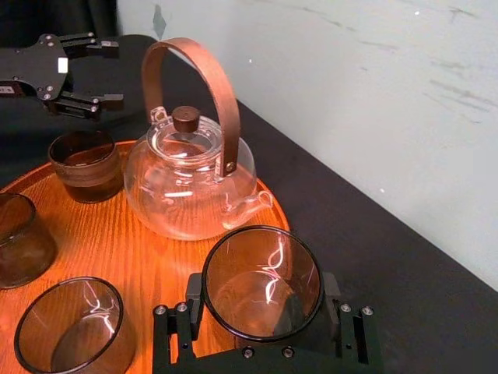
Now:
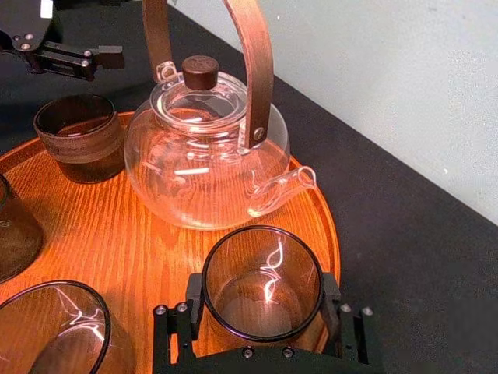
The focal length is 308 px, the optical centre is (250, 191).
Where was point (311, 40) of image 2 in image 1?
[277, 82]
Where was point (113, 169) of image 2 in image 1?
[112, 191]
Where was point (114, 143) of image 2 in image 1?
[114, 170]
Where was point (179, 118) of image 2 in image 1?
[169, 153]
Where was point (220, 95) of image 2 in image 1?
[201, 132]
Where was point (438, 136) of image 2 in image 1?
[375, 163]
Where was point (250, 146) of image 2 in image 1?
[224, 175]
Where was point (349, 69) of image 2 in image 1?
[307, 107]
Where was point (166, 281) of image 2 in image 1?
[159, 281]
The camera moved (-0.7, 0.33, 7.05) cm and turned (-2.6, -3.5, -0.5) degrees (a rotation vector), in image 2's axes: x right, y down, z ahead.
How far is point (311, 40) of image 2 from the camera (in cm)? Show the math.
Match in image 1: (277, 82)
Lens distortion: small
With the camera's turn undone = (277, 82) rotated by (2.6, 3.5, 0.5) degrees = (298, 65)
Parallax in y = 65 - 40 = 25 px
Pixels from centre = 65 - 191 = -126 px
Depth = (focal length * move down - pixels from centre * move ahead) / parallax = (308 * 0.33 - (-126) * 7.05) / 25 = (101.64 - (-888.3)) / 25 = 989.94 / 25 = 39.6 cm
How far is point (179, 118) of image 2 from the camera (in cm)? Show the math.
Match in image 1: (169, 153)
Lens distortion: small
With the camera's turn undone = (169, 153) rotated by (2.6, 3.5, 0.5) degrees = (189, 139)
Parallax in y = 139 - 118 = 21 px
Pixels from centre = 139 - 191 = -52 px
Depth = (focal length * move down - pixels from centre * move ahead) / parallax = (308 * 0.33 - (-52) * 7.05) / 21 = (101.64 - (-366.6)) / 21 = 468.24 / 21 = 22.3 cm
